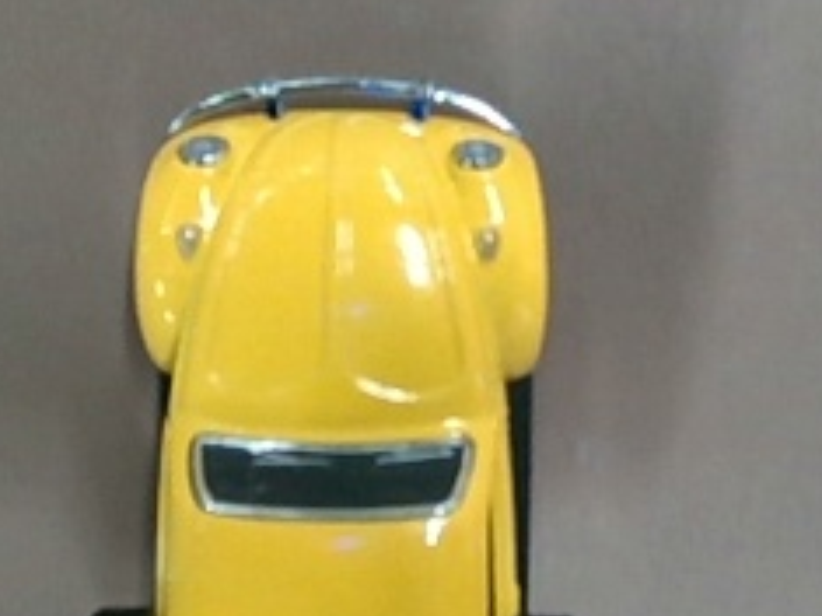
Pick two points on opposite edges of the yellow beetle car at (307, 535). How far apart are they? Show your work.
Real size ≈ 3.9 cm
Opposite edges: (159, 535), (519, 535)
Apparent size = 519 - 159 = 360 px
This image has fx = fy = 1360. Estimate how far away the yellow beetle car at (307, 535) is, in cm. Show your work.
Depth = focal length · real size / apparent size = 1360 · 3.9 / 360 = 14.7 cm
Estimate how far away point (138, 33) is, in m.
0.169
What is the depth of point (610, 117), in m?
0.171
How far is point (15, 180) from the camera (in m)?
0.171
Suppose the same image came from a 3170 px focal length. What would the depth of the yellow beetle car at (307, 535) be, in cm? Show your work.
Depth = focal length · real size / apparent size = 3170 · 3.9 / 360 = 34.3 cm
